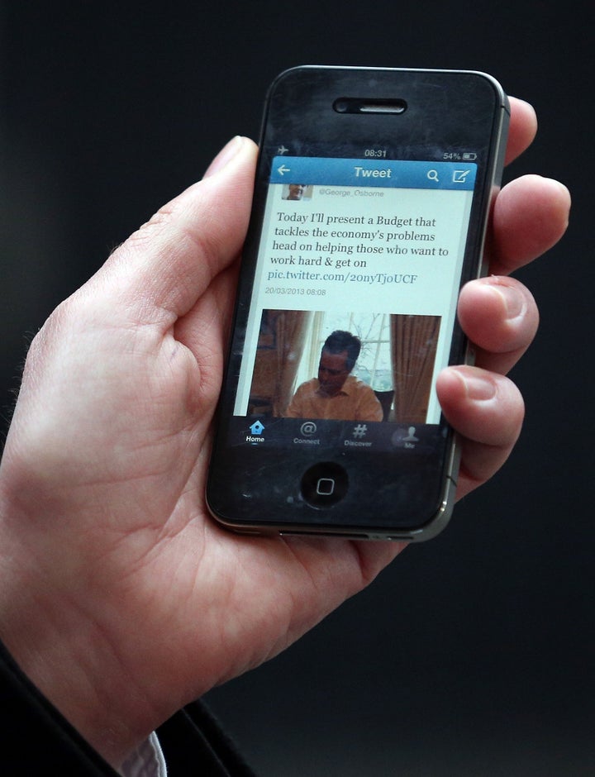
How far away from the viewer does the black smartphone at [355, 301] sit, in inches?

15.1 inches.

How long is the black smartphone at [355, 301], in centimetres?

11.4 centimetres.

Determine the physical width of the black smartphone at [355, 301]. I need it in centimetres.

5.3 centimetres.

